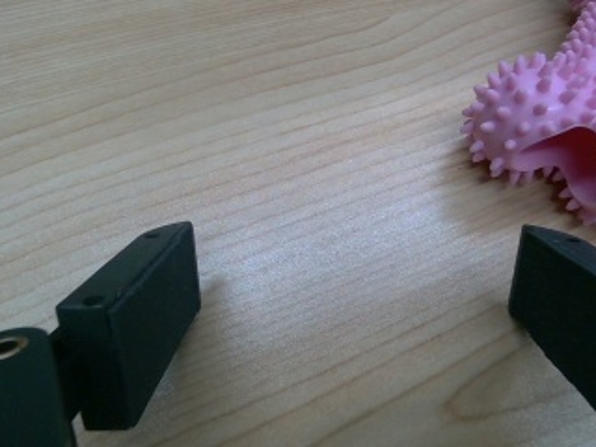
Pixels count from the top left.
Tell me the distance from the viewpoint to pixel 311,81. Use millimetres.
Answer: The depth is 145 millimetres.
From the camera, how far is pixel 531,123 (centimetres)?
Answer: Maybe 10.1 centimetres.
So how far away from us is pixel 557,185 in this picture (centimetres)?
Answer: 12.2 centimetres, roughly.
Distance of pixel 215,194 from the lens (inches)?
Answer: Roughly 4.9 inches from the viewpoint.
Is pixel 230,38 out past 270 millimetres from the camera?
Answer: No.
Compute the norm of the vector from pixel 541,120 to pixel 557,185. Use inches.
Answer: 1.3 inches
